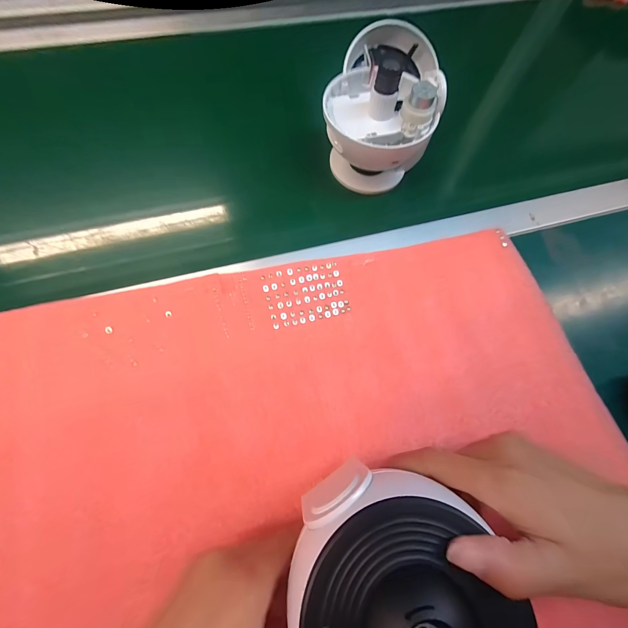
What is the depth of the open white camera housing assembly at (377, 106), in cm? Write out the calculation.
Edge pixels: (420, 30), (342, 185)
Real size: about 20.5 cm
Size in the image = sqrt((420 - 342)^2 + (185 - 30)^2) = 174 px
Focal length: about 300 px
Depth = focal length * real size / size in the image = 300 * 20.5 / 174 = 35.3 cm
